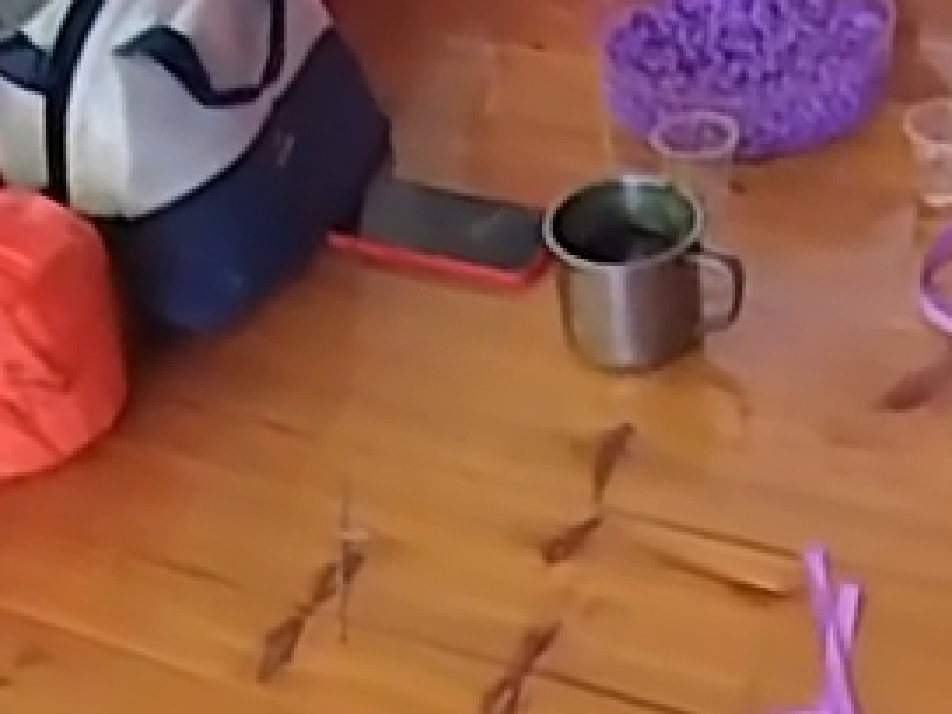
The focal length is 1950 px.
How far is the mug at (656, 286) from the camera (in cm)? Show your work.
Opposite edges: (555, 274), (744, 274)
True span ≈ 10.5 cm
Apparent span = 744 - 555 = 189 px
Distance from the camera = focal length · true span / apparent span = 1950 · 10.5 / 189 = 108.3 cm
